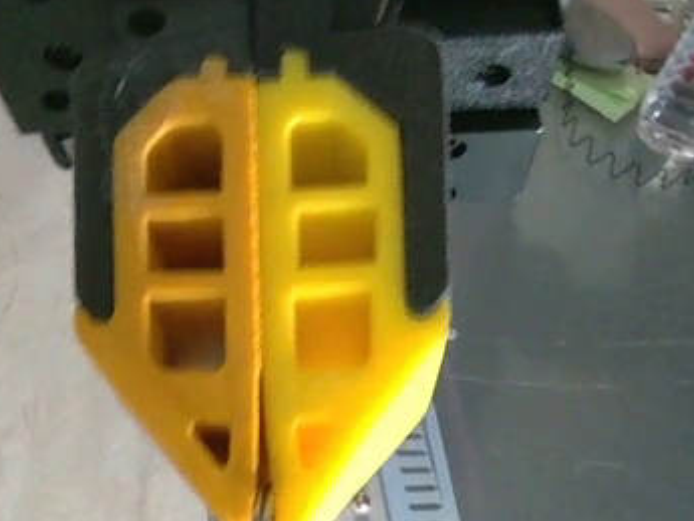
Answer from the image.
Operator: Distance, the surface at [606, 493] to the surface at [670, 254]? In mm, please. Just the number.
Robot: 225
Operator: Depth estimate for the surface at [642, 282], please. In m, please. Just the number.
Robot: 0.591
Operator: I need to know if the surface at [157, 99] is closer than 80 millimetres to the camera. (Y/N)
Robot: N
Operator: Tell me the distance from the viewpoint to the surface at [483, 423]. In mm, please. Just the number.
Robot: 480
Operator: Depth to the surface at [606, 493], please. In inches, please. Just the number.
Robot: 18.3
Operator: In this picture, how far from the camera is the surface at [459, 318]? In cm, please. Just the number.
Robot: 53.1
